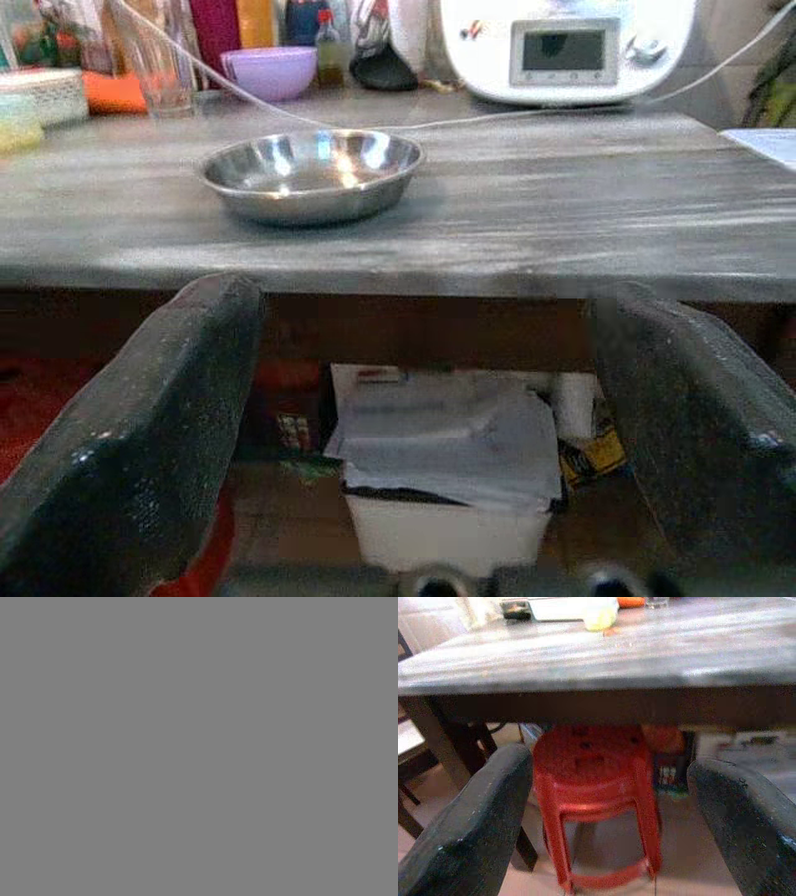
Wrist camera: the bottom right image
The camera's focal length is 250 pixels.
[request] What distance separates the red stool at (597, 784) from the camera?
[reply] 53.8 cm
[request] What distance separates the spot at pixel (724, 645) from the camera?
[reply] 32.8 cm
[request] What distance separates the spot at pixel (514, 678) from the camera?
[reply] 33.6 cm
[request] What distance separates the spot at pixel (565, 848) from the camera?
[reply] 67.3 cm
